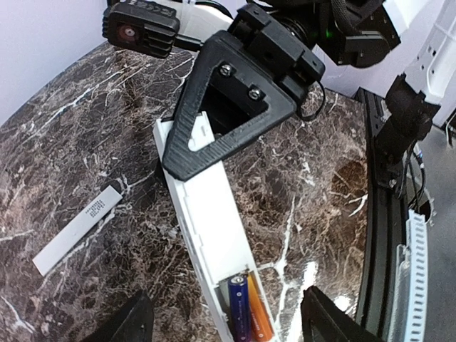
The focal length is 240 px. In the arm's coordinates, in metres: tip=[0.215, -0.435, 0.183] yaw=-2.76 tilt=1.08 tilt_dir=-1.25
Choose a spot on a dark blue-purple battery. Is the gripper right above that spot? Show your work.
Dark blue-purple battery: pixel (238, 288)
Going straight down, the gripper lands at: (222, 308)
Error right in the picture ≈ 0.008 m
Error up in the picture ≈ 0.009 m
Picture right, in the arm's axes = (cos(yaw), sin(yaw)) = (cos(-2.76), sin(-2.76)) = (-0.928, -0.372)
Picture up, in the arm's axes = (-sin(yaw), cos(yaw)) = (0.372, -0.928)
Move = error right × picture right + error up × picture up = 0.008 × (-0.928, -0.372) + 0.009 × (0.372, -0.928) = (-0.004, -0.011) m
Target = tip + move = (0.215, -0.435) + (-0.004, -0.011) = (0.211, -0.446) m
Distance to move = √((-0.004)² + (-0.011)²) = 0.012 m
Lined up (within 0.02 m)? 0.012 < 0.02, so yes
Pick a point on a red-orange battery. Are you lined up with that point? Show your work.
Red-orange battery: pixel (261, 329)
Going straight down, the gripper lands at: (222, 308)
Error right in the picture ≈ 0.023 m
Error up in the picture ≈ -0.012 m
Picture right, in the arm's axes = (cos(yaw), sin(yaw)) = (cos(-2.76), sin(-2.76)) = (-0.928, -0.372)
Picture up, in the arm's axes = (-sin(yaw), cos(yaw)) = (0.372, -0.928)
Move = error right × picture right + error up × picture up = 0.023 × (-0.928, -0.372) + (-0.012) × (0.372, -0.928) = (-0.026, 0.003) m
Target = tip + move = (0.215, -0.435) + (-0.026, 0.003) = (0.189, -0.432) m
Distance to move = √((-0.026)² + 0.003²) = 0.026 m
Lined up (within 0.02 m)? 0.026 ≥ 0.02, so no
